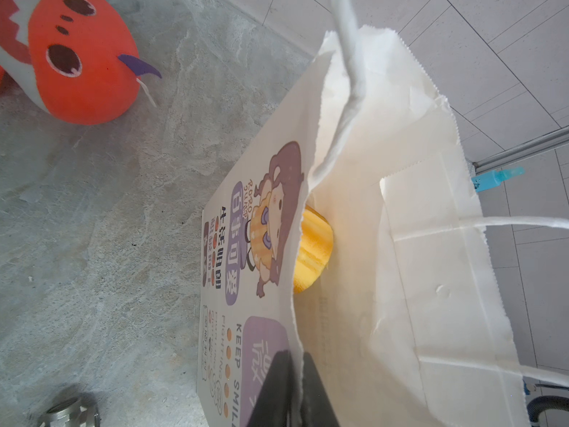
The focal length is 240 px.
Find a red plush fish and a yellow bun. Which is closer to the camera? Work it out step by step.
Red plush fish: pixel (58, 40), depth ≈ 21.0 cm
Yellow bun: pixel (318, 236), depth ≈ 27.0 cm
Comparison: 21.0 < 27.0
Answer: red plush fish
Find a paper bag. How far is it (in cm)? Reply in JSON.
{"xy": [402, 302], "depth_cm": 20.6}
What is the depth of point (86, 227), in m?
0.27
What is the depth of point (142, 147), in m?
0.31
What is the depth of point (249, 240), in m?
0.15
